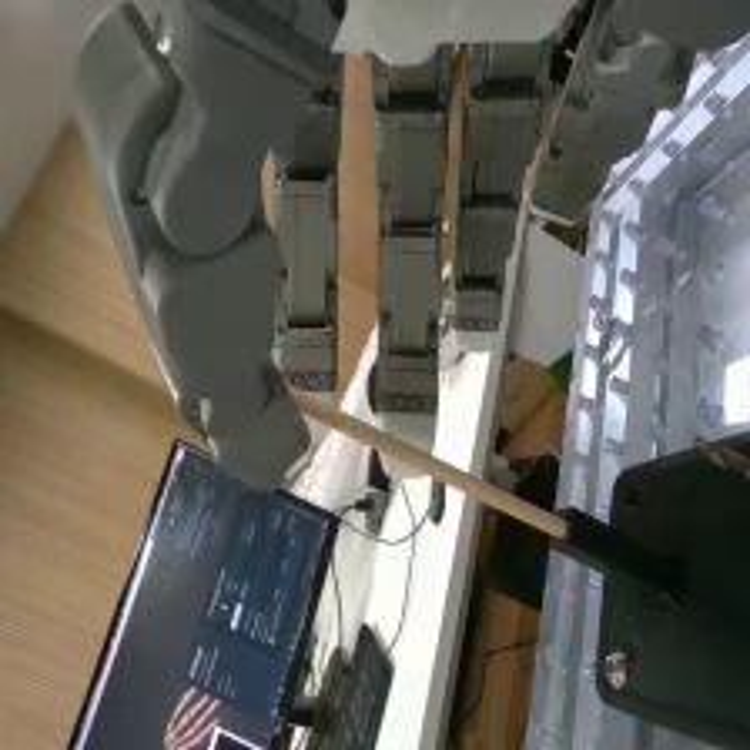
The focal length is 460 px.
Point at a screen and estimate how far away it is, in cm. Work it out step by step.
Position in the image: (219, 587)
Opposite edges: (120, 593), (303, 658)
Size in the image = √((303 − 120)² + (658 − 593)²) = 194 px
Real size ≈ 33.2 cm
Distance = focal length × real size ÷ size in the image = 460 × 33.2 ÷ 194 = 78.7 cm
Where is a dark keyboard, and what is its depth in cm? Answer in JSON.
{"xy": [359, 691], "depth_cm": 64.5}
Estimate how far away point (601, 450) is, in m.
0.23
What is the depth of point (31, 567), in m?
2.17
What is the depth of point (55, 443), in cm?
232.6
